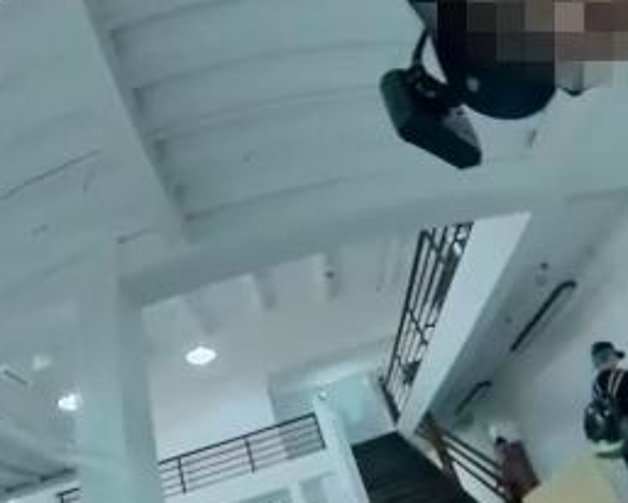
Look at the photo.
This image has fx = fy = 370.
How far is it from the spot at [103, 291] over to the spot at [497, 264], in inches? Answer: 98.9 in.
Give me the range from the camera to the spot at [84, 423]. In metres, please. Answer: 1.162 m.
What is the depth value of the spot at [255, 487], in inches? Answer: 210.4 in.
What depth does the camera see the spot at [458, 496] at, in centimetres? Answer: 342.4 cm.
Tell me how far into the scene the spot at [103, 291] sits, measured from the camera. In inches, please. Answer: 62.5 in.
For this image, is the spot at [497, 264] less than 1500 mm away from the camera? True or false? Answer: False.
